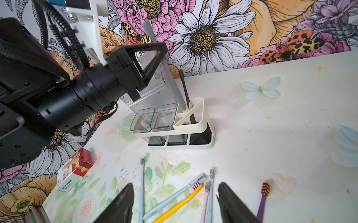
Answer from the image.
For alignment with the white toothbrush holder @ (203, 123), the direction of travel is right.
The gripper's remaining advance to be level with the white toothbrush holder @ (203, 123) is 18 cm.
